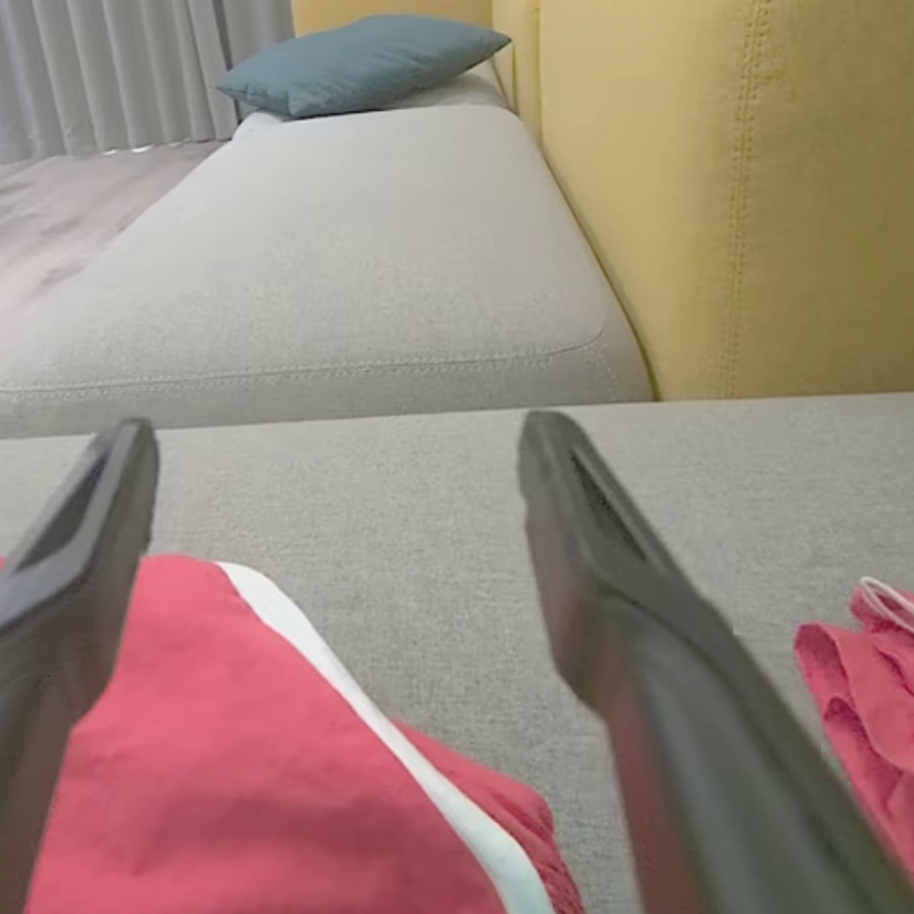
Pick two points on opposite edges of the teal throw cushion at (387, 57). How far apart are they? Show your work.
Real span ≈ 50.6 cm
Edge pixels: (240, 101), (483, 29)
Apparent span = √((483 - 240)² + (101 - 29)²) = 253 px
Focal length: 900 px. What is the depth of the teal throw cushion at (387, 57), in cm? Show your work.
Distance = focal length · real span / apparent span = 900 · 50.6 / 253 = 180.0 cm
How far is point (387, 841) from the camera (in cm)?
20.4
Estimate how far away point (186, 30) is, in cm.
370.8
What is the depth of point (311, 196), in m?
1.057
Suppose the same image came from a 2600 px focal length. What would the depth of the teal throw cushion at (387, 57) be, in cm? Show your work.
Distance = focal length · real span / apparent span = 2600 · 50.6 / 253 = 520.0 cm
